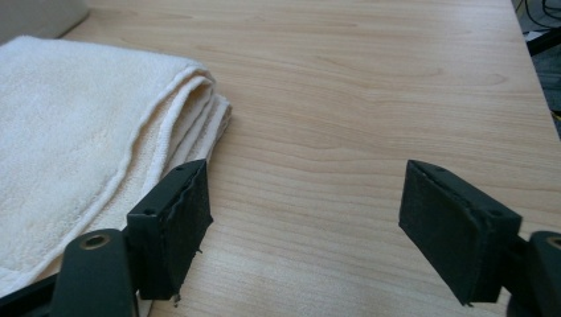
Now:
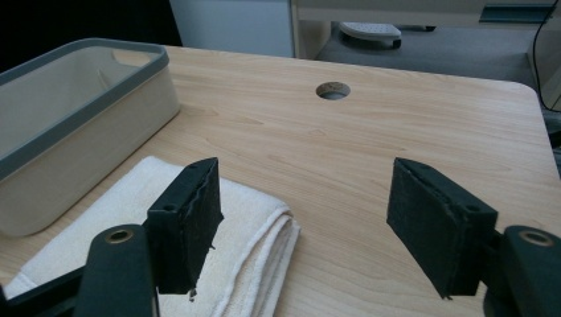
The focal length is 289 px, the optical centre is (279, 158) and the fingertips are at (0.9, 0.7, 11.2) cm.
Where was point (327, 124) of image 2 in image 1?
[267, 10]
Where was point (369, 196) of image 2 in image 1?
[316, 71]
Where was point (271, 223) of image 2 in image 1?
[179, 83]
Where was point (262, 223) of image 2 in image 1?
[168, 82]
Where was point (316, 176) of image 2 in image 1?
[253, 59]
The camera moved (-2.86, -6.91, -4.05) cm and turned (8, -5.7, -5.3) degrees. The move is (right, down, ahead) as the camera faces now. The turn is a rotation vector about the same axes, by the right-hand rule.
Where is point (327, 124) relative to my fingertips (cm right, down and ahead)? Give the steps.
Match in image 1: (267, 10)
Lens distortion: small
Without the rotation = (267, 10) rotated by (-8, 5.7, 5.3) degrees = (307, 58)
Disparity in y = 58 - 124 = -66 px
Pixels from centre = 58 - 158 = -100 px
Depth = (focal length × move down - pixels from centre × move ahead) / disparity = (289 × (-6.91) - (-100) × (-4.05)) / (-66) = (-1996.99 - 405) / (-66) = -2401.99 / (-66) = 36.4 cm
Right of the camera = (x - centre x) × depth / focal length = (327 - 279) × 36.4 / 289 = 6.0 cm
Down from the camera = (y - centre y) × depth / focal length = (124 - 158) × 36.4 / 289 = -4.3 cm
Offset = (right, down, depth) - fingertips = (6.0, -4.3, 36.4) - (0.9, 0.7, 11.2) = (5.1, -5.0, 25.2) cm
Between the fingers? no
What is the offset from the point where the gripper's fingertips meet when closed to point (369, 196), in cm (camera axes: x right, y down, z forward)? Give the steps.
Match in image 1: (316, 71)
Lens distortion: small
Without the rotation = (316, 71) rotated by (-8, 5.7, 5.3) degrees = (350, 117)
Disparity in y = 117 - 196 = -79 px
Pixels from centre = 117 - 158 = -41 px
Depth = (focal length × move down - pixels from centre × move ahead) / disparity = (289 × (-6.91) - (-41) × (-4.05)) / (-79) = (-1996.99 - 166.05) / (-79) = -2163.04 / (-79) = 27.4 cm
Right of the camera = (x - centre x) × depth / focal length = (369 - 279) × 27.4 / 289 = 8.5 cm
Down from the camera = (y - centre y) × depth / focal length = (196 - 158) × 27.4 / 289 = 3.6 cm
Offset = (right, down, depth) - fingertips = (8.5, 3.6, 27.4) - (0.9, 0.7, 11.2) = (7.6, 2.9, 16.2) cm
Between the fingers? no
